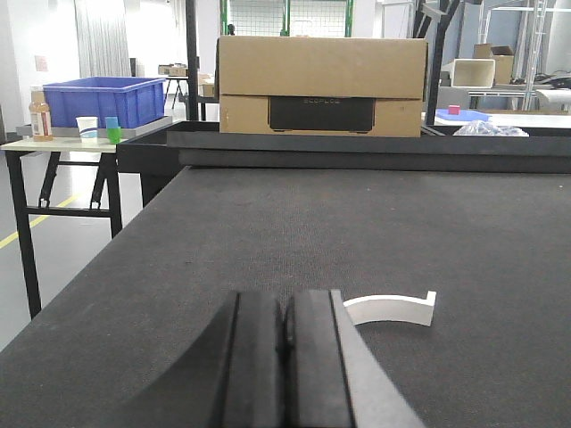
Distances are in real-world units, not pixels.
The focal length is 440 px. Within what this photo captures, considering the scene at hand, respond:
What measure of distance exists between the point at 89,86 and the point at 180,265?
1554 mm

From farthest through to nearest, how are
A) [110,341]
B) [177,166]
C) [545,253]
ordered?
[177,166]
[545,253]
[110,341]

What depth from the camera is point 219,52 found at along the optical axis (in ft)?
3.269

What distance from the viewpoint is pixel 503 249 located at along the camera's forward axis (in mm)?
597

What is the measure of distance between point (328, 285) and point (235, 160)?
1.867 ft

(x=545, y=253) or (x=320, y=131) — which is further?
(x=320, y=131)

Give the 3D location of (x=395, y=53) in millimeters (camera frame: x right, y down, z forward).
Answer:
(266, -310, 975)

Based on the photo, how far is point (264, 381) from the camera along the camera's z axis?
79 millimetres

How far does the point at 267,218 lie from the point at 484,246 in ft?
1.020

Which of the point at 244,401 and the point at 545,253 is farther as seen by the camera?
the point at 545,253

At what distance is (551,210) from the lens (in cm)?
75.7

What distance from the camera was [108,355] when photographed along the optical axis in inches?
14.64

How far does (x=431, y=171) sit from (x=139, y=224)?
2.164 ft

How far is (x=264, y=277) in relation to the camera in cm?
50.7

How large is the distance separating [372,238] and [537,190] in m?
0.465

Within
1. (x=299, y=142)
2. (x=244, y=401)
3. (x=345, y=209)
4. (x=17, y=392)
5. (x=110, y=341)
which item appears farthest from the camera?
(x=299, y=142)

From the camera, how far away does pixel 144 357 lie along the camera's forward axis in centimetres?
37.0

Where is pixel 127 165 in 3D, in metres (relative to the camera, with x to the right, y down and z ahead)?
(-0.467, -0.093, 1.419)

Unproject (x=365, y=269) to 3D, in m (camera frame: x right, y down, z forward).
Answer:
(0.109, 0.090, 0.529)

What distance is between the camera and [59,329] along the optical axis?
1.343ft

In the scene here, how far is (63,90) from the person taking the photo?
1.543 metres

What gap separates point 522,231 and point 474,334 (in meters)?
0.325

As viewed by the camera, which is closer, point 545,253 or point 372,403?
point 372,403
